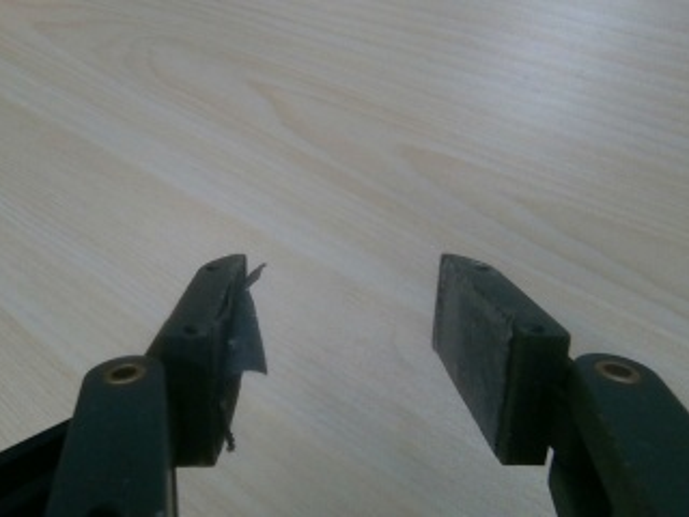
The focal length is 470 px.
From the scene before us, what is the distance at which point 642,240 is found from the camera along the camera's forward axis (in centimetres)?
17.7

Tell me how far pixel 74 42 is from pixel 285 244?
19.5 cm

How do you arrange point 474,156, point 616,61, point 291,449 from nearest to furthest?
point 291,449, point 474,156, point 616,61

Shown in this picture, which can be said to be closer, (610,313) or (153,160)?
(610,313)

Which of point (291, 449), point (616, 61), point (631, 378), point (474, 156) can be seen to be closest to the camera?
point (631, 378)

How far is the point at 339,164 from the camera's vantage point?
20.2 cm

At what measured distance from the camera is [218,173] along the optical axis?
20.3cm

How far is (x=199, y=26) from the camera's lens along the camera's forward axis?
0.257 m

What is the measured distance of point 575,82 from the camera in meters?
0.216

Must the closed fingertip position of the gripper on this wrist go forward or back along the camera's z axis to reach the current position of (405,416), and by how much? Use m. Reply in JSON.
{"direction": "forward", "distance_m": 0.038}

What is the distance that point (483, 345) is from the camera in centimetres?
8.6

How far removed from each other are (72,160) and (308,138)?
0.114 m

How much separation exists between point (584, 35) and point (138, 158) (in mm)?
217

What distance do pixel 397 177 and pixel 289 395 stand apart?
9.8 cm

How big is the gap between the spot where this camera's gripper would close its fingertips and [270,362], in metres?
0.062

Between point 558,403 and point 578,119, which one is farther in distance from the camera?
point 578,119

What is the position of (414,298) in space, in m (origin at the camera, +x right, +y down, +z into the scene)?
(0.024, 0.014, 0.171)

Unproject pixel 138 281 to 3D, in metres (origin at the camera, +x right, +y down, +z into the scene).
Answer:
(-0.081, 0.009, 0.178)

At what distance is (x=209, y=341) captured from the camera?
2.79 inches

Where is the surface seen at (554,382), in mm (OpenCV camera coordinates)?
(32, 19, 76)

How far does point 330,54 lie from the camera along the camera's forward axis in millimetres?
237

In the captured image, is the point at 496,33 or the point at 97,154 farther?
the point at 496,33

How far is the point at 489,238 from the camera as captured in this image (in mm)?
181

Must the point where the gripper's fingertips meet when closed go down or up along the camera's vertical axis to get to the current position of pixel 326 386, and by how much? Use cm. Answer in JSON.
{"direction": "down", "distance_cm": 3.6}

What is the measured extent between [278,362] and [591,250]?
0.389 ft

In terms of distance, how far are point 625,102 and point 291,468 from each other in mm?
199

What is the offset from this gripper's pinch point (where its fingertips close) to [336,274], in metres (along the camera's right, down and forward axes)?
(-0.001, 0.000, 0.064)
